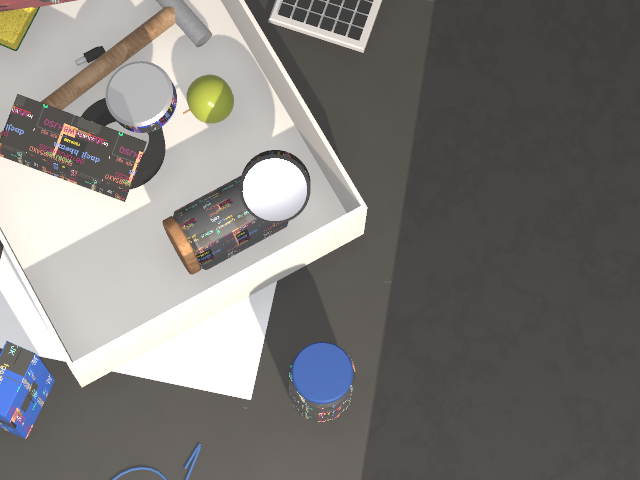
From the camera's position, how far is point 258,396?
7.189 feet

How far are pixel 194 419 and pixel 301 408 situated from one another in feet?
0.465

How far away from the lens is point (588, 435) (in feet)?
10.097

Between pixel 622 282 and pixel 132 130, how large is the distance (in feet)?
4.037

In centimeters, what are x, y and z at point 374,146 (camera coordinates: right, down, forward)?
(7.0, -12.0, 227.8)

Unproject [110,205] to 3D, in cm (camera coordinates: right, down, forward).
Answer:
(-26.4, -4.4, 224.9)

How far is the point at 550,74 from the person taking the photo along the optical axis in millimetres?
3249

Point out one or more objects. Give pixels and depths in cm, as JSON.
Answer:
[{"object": "jar", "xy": [321, 381], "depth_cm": 206.7}, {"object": "box", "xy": [71, 147], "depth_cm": 210.9}]

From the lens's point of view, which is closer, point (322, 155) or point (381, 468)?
point (322, 155)

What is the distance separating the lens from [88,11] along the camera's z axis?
7.602 feet

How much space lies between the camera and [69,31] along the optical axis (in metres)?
2.309

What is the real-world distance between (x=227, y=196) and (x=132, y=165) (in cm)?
12.8

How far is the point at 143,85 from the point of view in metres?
2.197

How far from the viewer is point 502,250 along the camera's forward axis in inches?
124.47

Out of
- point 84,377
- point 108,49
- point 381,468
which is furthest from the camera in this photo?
point 381,468

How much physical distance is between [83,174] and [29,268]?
18.3 centimetres

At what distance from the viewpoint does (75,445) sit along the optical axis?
7.127ft

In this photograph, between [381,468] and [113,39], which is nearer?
[113,39]
